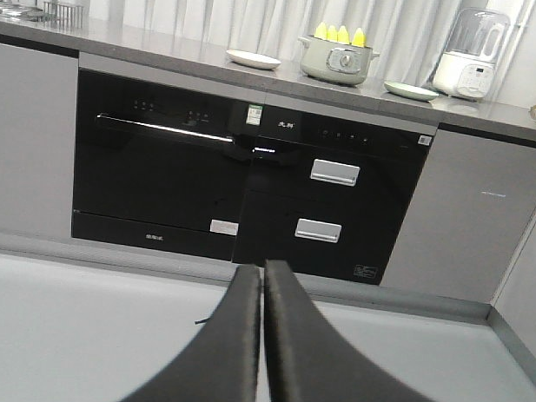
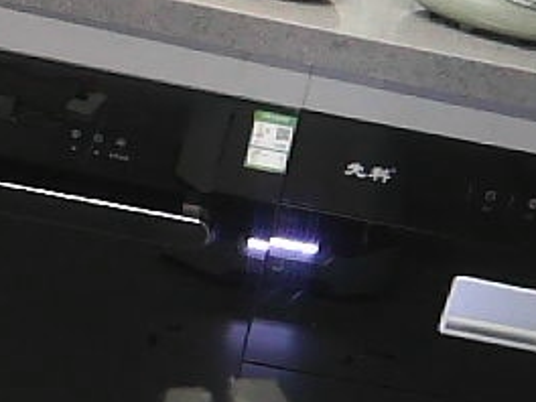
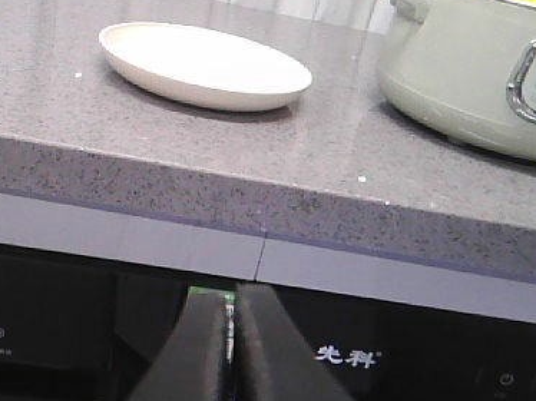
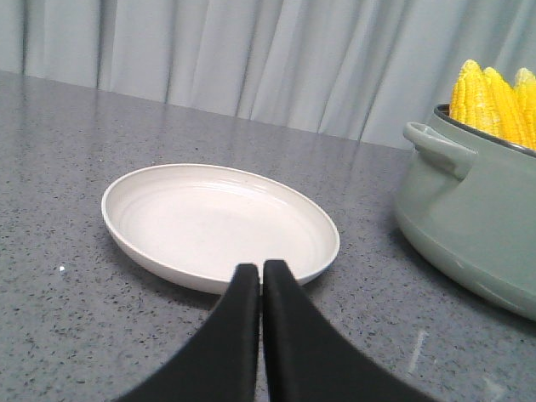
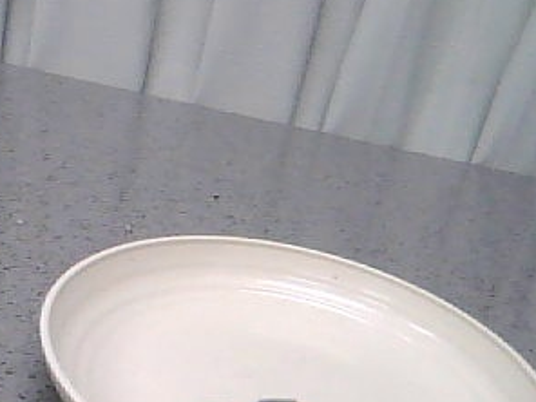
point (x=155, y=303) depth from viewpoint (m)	0.38
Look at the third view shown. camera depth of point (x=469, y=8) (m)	0.60
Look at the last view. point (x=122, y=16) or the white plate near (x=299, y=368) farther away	point (x=122, y=16)
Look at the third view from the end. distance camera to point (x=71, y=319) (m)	0.54
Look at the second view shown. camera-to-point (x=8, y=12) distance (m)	1.01
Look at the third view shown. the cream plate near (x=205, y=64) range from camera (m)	0.69
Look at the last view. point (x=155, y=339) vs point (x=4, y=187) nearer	point (x=155, y=339)
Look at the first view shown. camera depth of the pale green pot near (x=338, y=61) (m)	1.42
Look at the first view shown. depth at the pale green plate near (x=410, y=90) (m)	1.63
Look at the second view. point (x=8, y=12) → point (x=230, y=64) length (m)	0.23
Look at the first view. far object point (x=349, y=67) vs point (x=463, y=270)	point (x=463, y=270)
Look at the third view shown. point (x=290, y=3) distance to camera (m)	1.08
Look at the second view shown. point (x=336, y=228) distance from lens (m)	1.11
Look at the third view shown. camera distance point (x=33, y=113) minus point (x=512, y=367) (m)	-0.09
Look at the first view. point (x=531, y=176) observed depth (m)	1.53
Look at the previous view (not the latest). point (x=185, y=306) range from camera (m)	0.28
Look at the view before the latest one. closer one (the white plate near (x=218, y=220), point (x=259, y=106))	white plate near (x=218, y=220)
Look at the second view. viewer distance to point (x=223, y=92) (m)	1.04
